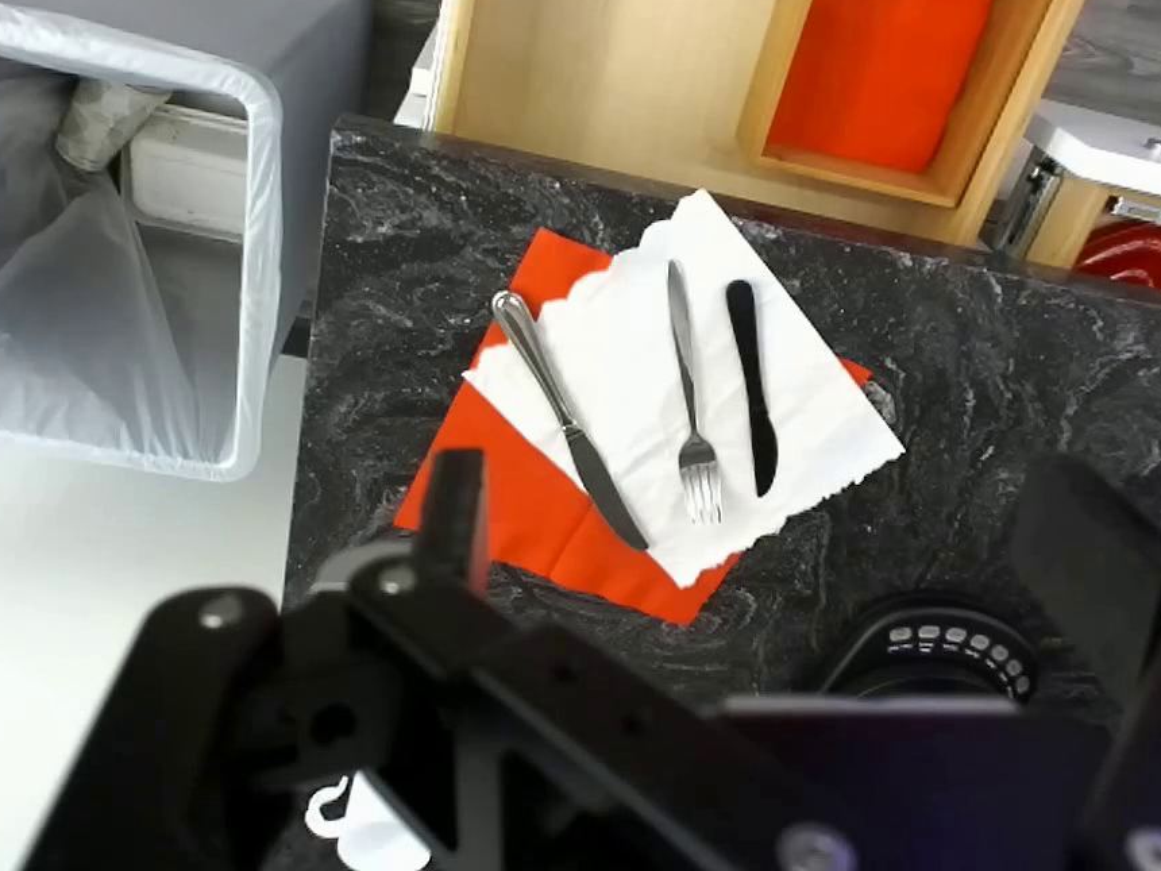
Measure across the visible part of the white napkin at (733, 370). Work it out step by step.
Real span ~ 16.6 cm
Edge pixels: (608, 464), (805, 317)
Span in the image = sqrt((805 - 608)**2 + (464 - 317)**2) = 246 px
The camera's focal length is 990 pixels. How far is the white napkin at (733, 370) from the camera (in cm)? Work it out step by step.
Distance = focal length * real span / span in the image = 990 * 16.6 / 246 = 66.8 cm
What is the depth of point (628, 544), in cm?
72.8
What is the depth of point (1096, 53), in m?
1.382
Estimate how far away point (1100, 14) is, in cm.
135.8
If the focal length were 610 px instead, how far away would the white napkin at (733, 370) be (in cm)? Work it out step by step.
Distance = focal length * real span / span in the image = 610 * 16.6 / 246 = 41.2 cm
